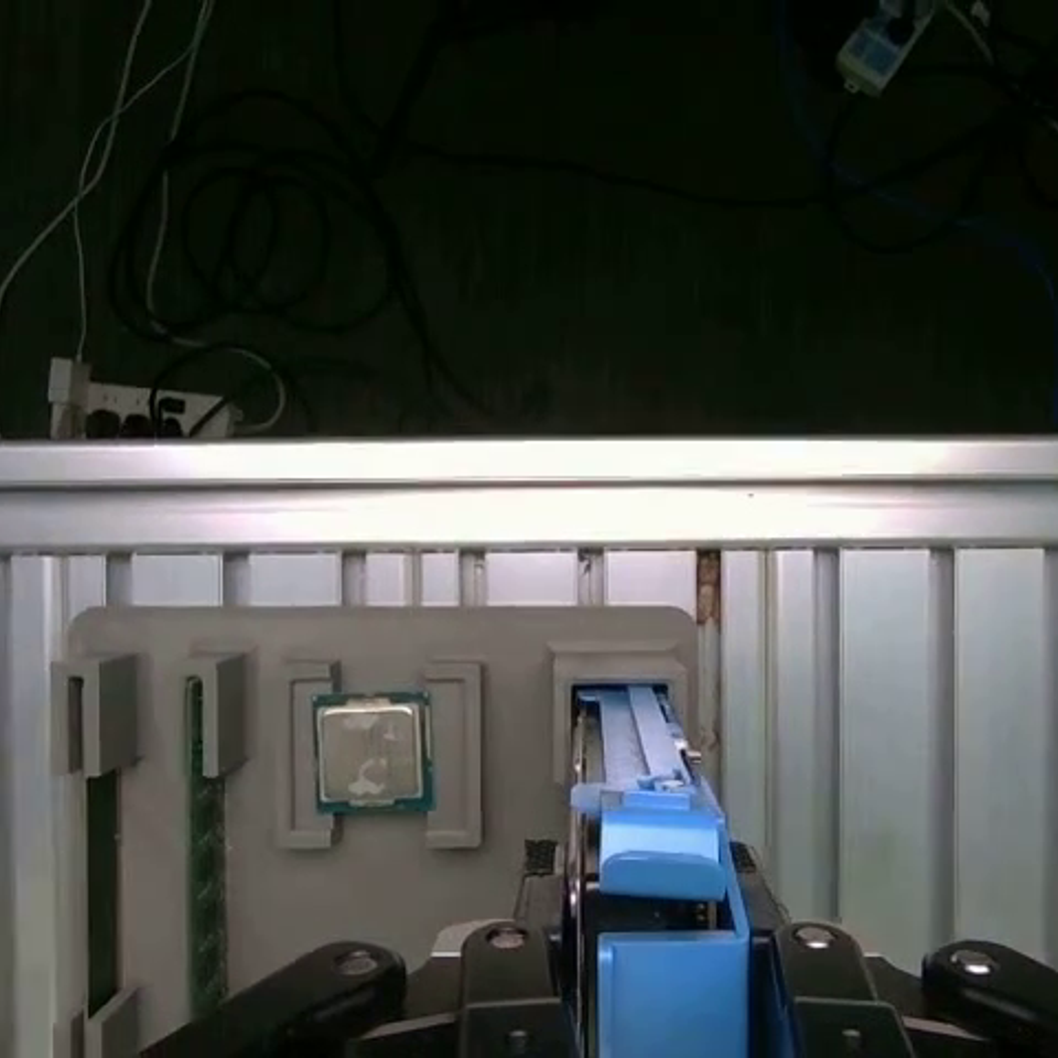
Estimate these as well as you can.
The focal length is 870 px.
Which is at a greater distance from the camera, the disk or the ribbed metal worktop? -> The ribbed metal worktop
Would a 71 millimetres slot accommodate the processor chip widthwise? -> Yes
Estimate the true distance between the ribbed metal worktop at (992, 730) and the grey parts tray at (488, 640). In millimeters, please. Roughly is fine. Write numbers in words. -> One hundred seventy-six millimetres
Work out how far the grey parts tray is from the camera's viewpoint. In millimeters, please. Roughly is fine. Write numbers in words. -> Two hundred eighty-five millimetres
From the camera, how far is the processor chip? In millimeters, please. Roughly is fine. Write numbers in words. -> Two hundred seventy-two millimetres
